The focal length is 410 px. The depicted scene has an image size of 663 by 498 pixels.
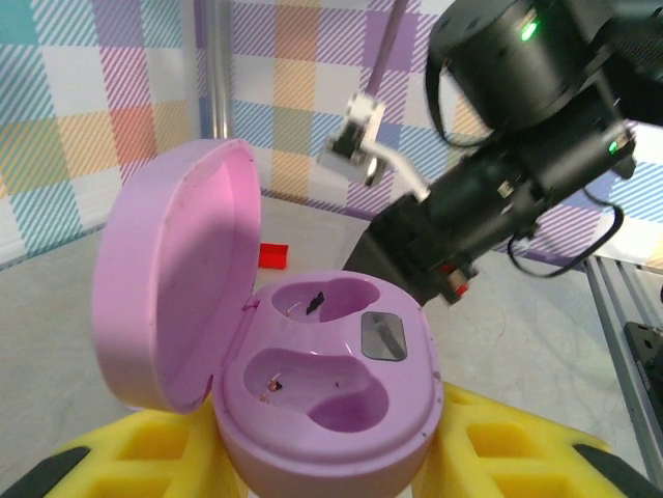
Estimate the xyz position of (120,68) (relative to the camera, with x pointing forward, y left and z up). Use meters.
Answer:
(0.625, 0.318, 0.281)

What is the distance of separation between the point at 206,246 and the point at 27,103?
23.18 inches

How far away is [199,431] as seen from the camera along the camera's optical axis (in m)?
0.06

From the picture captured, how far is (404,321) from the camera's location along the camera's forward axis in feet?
0.27

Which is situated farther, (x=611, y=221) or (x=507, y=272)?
(x=611, y=221)

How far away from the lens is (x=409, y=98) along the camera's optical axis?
2.326 feet

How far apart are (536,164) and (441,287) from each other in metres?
0.09

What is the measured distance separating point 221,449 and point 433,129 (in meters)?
0.72

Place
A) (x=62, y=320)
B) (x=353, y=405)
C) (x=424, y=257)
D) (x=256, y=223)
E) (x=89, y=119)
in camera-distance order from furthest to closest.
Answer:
(x=89, y=119), (x=62, y=320), (x=424, y=257), (x=256, y=223), (x=353, y=405)

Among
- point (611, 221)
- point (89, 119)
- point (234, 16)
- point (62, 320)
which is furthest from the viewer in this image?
point (234, 16)

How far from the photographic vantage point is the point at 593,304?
1.795 feet

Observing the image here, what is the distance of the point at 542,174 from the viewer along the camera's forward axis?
8.65 inches

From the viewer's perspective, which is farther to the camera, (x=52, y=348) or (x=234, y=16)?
(x=234, y=16)

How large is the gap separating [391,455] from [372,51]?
750mm

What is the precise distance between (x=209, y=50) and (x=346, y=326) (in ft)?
2.77

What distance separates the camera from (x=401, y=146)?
0.75 m

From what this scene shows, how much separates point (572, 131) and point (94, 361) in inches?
16.62

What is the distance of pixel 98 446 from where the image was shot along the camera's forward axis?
5.9 cm

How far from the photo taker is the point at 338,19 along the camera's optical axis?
0.70 metres

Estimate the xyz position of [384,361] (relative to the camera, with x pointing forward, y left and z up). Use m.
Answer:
(0.071, -0.010, -0.019)

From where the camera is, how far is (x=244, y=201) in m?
0.09

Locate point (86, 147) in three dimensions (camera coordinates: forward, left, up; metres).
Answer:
(0.603, 0.357, 0.153)

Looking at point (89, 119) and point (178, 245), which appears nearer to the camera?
point (178, 245)
